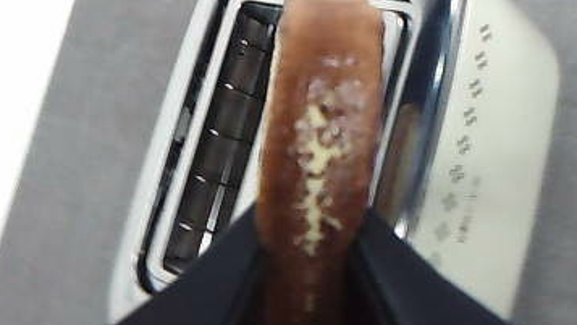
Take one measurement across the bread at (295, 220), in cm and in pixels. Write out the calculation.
Actual span ≈ 1.5 cm
Endpoints: (257, 217), (359, 227)
Span in pixels = √((359 − 257)² + (227 − 217)²) = 102 px
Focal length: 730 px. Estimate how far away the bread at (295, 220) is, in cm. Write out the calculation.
Distance = focal length × actual span ÷ span in pixels = 730 × 1.5 ÷ 102 = 10.7 cm
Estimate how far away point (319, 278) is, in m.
0.10
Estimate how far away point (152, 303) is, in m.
0.09
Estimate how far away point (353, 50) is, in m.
0.10
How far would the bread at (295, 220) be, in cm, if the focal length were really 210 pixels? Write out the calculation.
Distance = focal length × actual span ÷ span in pixels = 210 × 1.5 ÷ 102 = 3.1 cm
